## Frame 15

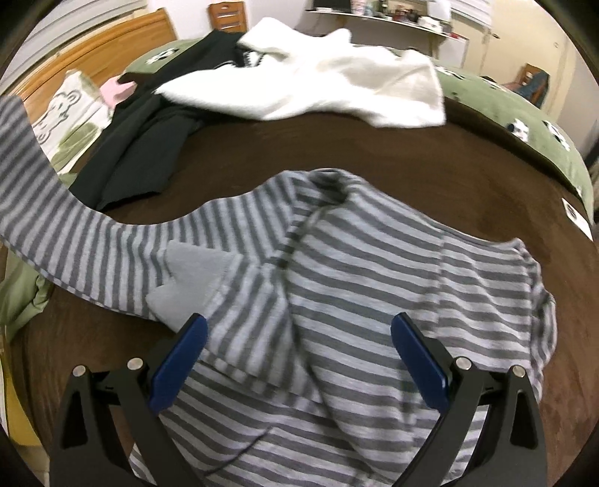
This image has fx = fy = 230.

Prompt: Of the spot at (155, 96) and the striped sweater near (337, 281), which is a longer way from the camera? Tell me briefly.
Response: I think the spot at (155, 96).

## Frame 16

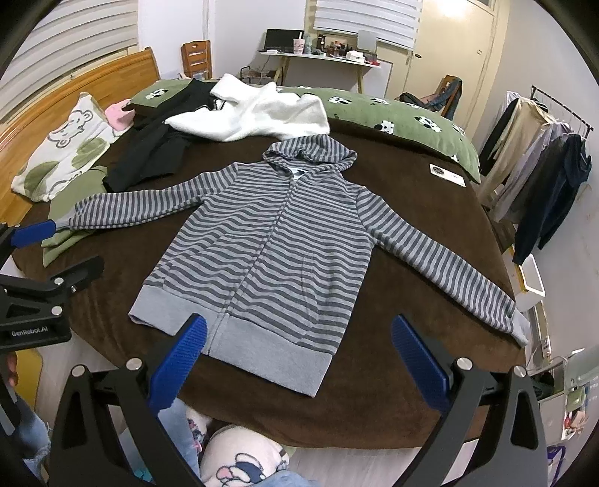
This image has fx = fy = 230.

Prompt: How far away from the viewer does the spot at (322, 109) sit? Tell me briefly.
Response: I'd say 79.4 cm.

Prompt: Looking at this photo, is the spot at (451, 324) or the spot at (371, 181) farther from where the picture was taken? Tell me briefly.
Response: The spot at (371, 181), it's more distant.

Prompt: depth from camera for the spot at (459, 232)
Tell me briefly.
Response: Maybe 55.5 cm.

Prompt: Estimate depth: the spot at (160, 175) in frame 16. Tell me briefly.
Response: Somewhere near 63.4 cm.

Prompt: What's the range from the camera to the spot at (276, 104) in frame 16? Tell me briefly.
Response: Close to 77.8 cm.

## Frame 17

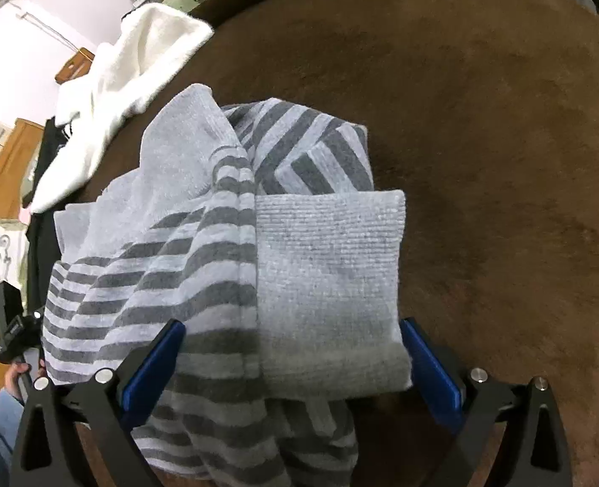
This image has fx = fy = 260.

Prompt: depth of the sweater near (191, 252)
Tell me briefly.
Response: I'd say 11.3 cm.

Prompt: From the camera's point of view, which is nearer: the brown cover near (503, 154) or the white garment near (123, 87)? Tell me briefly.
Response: It looks like the brown cover is nearer.

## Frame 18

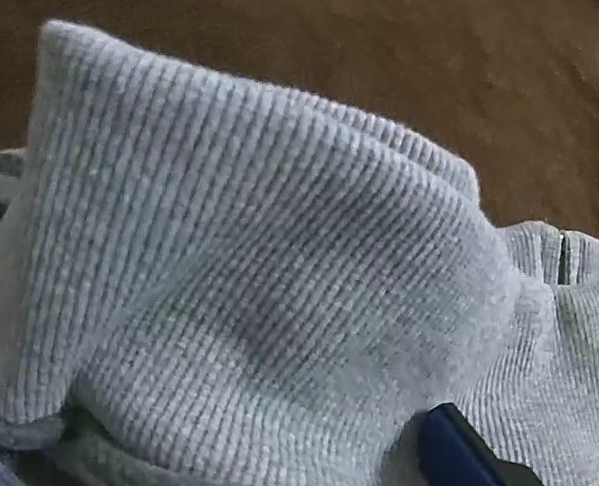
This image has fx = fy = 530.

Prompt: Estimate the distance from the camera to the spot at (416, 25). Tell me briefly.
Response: I'd estimate 27.3 cm.

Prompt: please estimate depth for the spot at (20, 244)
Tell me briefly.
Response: I'd estimate 7.5 cm.

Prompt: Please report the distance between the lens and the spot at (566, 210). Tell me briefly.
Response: I'd say 23.9 cm.

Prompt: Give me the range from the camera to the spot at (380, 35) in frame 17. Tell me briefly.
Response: Approximately 16.4 cm.

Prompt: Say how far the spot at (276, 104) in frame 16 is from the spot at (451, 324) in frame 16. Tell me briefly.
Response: My estimate is 92.1 cm.

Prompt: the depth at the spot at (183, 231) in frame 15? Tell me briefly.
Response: That's 26.3 cm.

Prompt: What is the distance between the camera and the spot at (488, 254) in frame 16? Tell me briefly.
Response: The depth is 50.4 cm.

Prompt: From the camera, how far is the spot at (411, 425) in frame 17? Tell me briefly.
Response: About 8.4 cm.

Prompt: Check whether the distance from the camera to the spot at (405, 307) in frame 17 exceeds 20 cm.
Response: Nope.

